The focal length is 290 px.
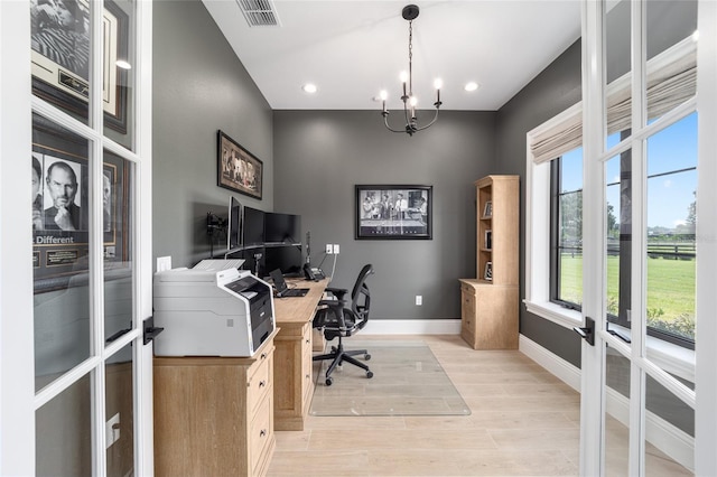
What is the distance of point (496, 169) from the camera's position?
371 cm

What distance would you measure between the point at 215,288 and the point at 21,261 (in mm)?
731

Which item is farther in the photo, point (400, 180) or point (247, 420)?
point (400, 180)

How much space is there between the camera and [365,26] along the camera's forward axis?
221 cm

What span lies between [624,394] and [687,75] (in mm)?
910

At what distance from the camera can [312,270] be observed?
3.44 m

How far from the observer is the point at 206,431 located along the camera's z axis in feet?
4.27

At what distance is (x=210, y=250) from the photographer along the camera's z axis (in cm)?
209

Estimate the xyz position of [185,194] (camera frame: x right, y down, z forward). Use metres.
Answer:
(-1.08, -0.27, 1.80)

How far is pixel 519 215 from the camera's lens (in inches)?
129

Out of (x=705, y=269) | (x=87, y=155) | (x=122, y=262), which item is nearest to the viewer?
(x=705, y=269)

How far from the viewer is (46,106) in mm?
689

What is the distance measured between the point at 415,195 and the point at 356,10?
2117mm

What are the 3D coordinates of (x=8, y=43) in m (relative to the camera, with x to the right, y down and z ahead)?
(-0.66, -0.37, 0.55)

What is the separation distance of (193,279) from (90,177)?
1.84ft

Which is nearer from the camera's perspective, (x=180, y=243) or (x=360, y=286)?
(x=180, y=243)

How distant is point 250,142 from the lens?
9.60 ft

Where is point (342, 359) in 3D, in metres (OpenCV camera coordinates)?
(-0.15, 1.14, 2.73)

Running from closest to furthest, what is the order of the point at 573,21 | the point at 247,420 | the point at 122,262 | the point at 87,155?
the point at 87,155 < the point at 122,262 < the point at 247,420 < the point at 573,21

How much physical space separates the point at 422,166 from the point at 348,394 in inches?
108

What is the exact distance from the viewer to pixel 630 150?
89cm

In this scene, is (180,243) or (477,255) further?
(477,255)

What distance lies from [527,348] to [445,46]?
3.07m
